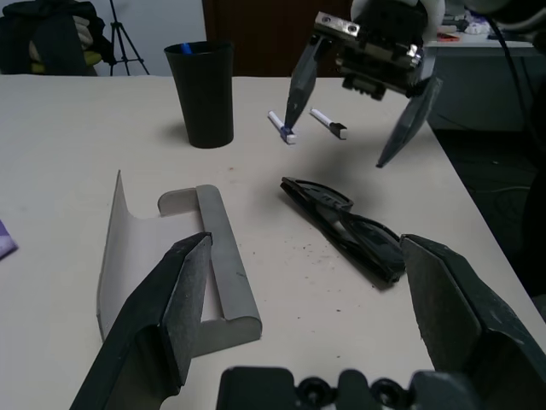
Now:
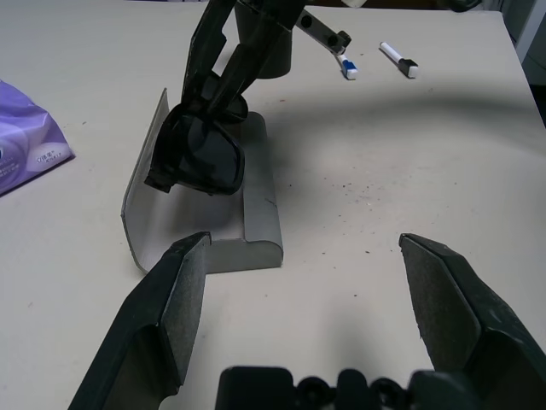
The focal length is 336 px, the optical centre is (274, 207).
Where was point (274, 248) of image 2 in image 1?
[253, 322]
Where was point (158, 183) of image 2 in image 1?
moved
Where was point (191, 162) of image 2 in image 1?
moved
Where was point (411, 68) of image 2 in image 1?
[341, 131]
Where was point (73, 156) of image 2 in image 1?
[16, 248]
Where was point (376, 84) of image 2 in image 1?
[314, 146]
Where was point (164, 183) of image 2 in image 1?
moved
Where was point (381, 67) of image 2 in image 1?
[315, 131]
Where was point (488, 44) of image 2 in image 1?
[398, 106]
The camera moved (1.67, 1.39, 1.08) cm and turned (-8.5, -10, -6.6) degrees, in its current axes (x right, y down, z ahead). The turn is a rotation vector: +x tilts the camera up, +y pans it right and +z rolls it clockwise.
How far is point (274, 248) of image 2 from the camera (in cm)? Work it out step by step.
In image 1: (253, 322)
Lens distortion: small
Corrected for the turn = (253, 322) rotated by (8.5, 10, 6.6) degrees = (302, 269)
Shift in x = 302 - 274 = 28 px
Pixels from centre = 302 - 274 = 28 px
Depth = (focal length * move right - pixels from centre * move ahead) / shift = (336 * 1.67 - 28 * 1.08) / 28 = (561.12 - 30.24) / 28 = 530.88 / 28 = 19.0 cm
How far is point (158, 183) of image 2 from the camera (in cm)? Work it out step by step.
In image 1: it moved, so can't triangulate
Depth: about 17.8 cm
